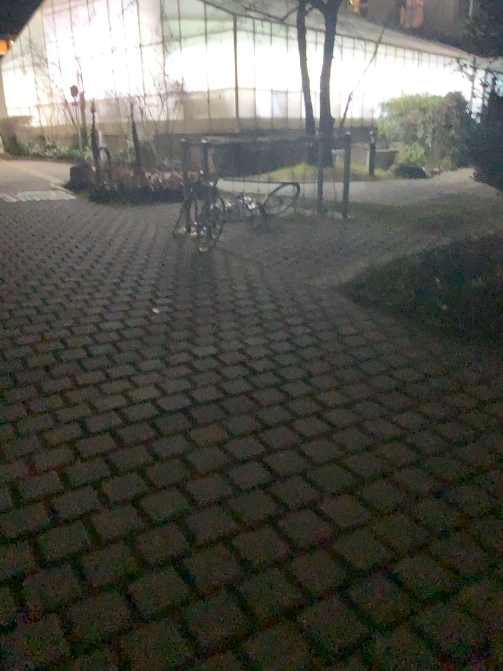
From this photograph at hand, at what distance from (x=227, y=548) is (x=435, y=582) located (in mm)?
720

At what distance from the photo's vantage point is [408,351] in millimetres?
3826

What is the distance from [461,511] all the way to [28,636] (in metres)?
1.62

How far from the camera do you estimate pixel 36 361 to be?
3.63m

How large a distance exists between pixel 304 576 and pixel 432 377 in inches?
74.4

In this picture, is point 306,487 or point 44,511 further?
point 306,487

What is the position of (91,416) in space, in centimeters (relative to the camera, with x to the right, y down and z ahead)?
(-84, 47, 295)

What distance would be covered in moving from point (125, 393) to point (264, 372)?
2.82 feet

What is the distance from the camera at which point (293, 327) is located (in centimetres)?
425

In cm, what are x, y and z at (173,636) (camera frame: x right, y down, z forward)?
(-23, 92, 167)

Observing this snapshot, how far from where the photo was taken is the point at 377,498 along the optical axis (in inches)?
91.3

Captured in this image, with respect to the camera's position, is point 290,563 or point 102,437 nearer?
point 290,563

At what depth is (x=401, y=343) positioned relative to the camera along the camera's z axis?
13.0ft

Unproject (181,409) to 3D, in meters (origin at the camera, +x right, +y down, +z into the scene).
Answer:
(-0.38, 0.44, 3.04)

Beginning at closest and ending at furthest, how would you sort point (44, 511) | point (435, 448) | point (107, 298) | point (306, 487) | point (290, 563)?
1. point (290, 563)
2. point (44, 511)
3. point (306, 487)
4. point (435, 448)
5. point (107, 298)

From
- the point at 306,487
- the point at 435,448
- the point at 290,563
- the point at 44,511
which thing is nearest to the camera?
the point at 290,563

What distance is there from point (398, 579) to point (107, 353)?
246cm

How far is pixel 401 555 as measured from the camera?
6.57 ft

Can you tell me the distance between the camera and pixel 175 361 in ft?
11.9

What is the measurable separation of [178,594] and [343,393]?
1700mm

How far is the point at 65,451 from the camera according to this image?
264 centimetres

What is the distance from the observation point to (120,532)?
2100mm
